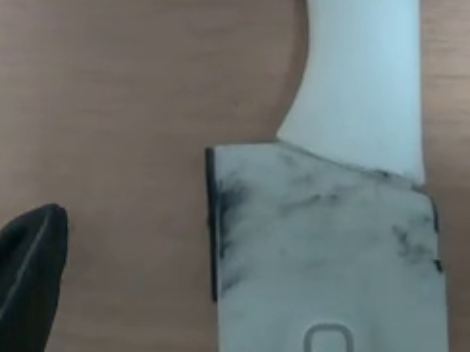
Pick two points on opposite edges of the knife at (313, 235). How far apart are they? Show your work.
Physical size ≈ 4.4 cm
Opposite edges: (211, 239), (436, 231)
Size in the image = √((436 - 211)² + (239 - 231)²) = 225 px
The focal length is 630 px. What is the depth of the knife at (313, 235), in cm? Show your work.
Distance from the camera = focal length × physical size / size in the image = 630 × 4.4 / 225 = 12.3 cm
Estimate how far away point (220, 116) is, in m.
0.15
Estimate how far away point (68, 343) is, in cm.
13.8
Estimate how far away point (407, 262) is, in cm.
12.1
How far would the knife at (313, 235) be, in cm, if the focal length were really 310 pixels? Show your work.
Distance from the camera = focal length × physical size / size in the image = 310 × 4.4 / 225 = 6.1 cm
